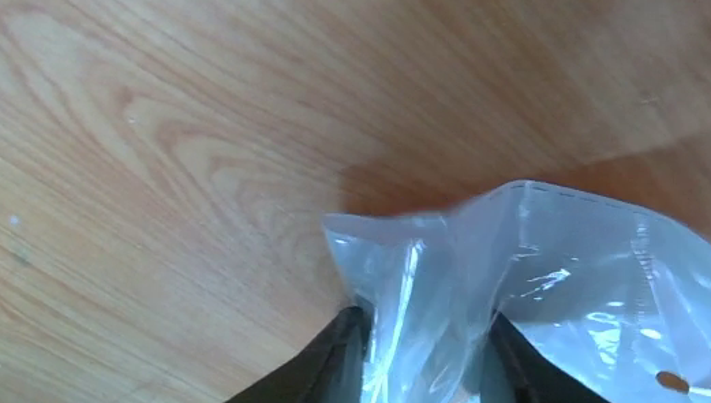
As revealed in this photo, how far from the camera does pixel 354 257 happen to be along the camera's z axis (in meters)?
0.133

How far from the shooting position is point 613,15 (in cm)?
9.5

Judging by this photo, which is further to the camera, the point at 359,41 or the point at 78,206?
the point at 78,206

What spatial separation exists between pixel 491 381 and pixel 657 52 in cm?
6.8

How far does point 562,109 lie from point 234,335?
104 millimetres

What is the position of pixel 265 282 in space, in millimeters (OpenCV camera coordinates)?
(-22, 20, 147)

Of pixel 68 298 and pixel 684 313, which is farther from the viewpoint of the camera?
pixel 68 298

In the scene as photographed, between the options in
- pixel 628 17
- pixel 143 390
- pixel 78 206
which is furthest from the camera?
pixel 143 390

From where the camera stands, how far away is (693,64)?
0.098 m

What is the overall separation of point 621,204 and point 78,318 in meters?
0.142

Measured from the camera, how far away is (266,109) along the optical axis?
117 millimetres

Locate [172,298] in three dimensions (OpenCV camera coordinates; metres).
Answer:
(-0.046, 0.025, 0.156)

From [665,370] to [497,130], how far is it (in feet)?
0.249

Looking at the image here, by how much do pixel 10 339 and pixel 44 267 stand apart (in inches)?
1.52

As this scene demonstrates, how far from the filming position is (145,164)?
0.129 m

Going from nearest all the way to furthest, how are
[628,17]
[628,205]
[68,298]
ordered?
[628,17], [628,205], [68,298]

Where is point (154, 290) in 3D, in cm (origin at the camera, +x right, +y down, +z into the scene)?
(-5.0, 2.3, 15.4)

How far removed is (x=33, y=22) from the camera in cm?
11.3

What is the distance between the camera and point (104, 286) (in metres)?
0.156

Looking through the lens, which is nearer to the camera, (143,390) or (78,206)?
(78,206)

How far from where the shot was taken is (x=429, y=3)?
0.099 m

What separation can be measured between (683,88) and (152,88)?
9.8 centimetres

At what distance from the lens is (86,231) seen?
144mm
